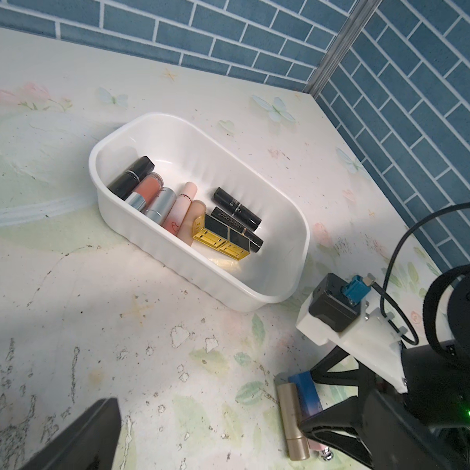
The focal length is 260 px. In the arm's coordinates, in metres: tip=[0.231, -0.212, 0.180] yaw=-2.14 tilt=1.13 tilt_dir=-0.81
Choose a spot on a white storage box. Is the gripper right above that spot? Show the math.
White storage box: pixel (274, 276)
Going straight down, the gripper lands at: (146, 427)
Gap right in the image ≈ 0.129 m
Gap up in the image ≈ 0.160 m
Image right, in the arm's axes = (cos(yaw), sin(yaw)) = (cos(-2.14), sin(-2.14)) = (-0.539, -0.842)
Image up, in the arm's axes = (-sin(yaw), cos(yaw)) = (0.842, -0.539)
Move = gap right × image right + gap up × image up = 0.129 × (-0.539, -0.842) + 0.160 × (0.842, -0.539) = (0.065, -0.195) m
New position = tip + move = (0.231, -0.212) + (0.065, -0.195) = (0.296, -0.407) m
Length of the move = √(0.065² + (-0.195)²) = 0.206 m
Lined up (within 0.02 m)? 0.206 ≥ 0.02, so no
